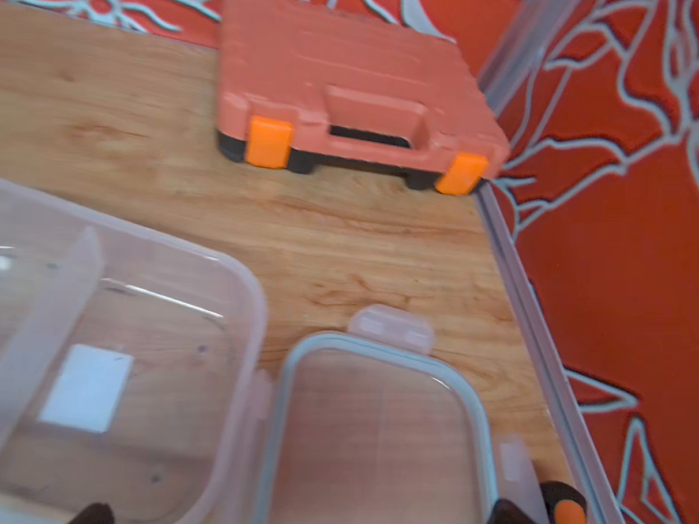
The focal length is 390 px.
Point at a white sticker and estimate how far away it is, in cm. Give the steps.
Position in the image: (90, 381)
Opposite edges: (57, 377), (119, 401)
Apparent size = √((119 − 57)² + (401 − 377)²) = 66 px
Physical size ≈ 3.7 cm
Distance from the camera = focal length × physical size / apparent size = 390 × 3.7 / 66 = 21.9 cm
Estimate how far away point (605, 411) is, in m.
0.336
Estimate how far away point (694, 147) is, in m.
0.288
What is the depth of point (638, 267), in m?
0.319
